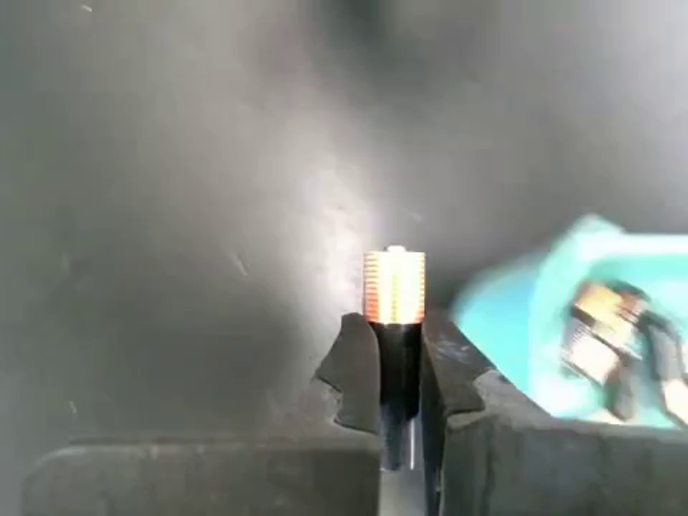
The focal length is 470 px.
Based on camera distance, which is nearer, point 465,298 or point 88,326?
point 88,326

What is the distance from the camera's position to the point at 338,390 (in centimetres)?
7.0

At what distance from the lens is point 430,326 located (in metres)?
0.098

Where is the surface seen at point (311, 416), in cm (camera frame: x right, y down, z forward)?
(-0.4, 2.1, 6.2)

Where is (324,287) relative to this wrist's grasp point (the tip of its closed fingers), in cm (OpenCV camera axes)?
(-1.4, -0.7, 8.2)

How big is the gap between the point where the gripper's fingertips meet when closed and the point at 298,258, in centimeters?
8.6

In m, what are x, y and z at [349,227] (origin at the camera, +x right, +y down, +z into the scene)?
(0.002, -0.013, 0.196)

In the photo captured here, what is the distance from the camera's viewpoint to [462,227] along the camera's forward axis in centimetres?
20.9

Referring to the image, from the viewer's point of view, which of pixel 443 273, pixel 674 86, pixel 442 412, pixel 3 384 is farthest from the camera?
pixel 674 86

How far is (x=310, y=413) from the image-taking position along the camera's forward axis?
6.3 cm

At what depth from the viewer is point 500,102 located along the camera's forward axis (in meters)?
0.219

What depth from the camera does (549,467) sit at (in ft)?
0.122

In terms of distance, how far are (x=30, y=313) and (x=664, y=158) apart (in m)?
0.295

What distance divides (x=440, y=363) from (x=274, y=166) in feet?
0.434

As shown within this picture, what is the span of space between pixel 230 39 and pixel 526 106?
13.9 cm

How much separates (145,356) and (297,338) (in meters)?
0.058

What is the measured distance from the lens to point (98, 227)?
6.75 inches

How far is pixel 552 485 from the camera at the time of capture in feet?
0.121

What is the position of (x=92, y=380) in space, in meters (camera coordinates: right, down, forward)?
(-0.093, 0.045, 0.167)

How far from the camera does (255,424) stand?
0.590ft

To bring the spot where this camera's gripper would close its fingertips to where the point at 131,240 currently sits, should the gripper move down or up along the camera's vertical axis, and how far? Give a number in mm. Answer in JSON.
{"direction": "up", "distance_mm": 26}

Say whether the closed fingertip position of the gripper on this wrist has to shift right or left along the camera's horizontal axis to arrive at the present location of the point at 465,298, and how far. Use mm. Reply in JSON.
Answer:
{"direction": "right", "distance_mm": 47}

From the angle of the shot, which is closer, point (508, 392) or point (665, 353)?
point (508, 392)

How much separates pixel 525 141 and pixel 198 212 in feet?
0.499

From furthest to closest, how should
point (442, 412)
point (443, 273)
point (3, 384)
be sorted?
point (443, 273) → point (3, 384) → point (442, 412)

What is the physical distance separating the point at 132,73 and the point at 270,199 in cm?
7.3

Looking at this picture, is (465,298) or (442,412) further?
(465,298)
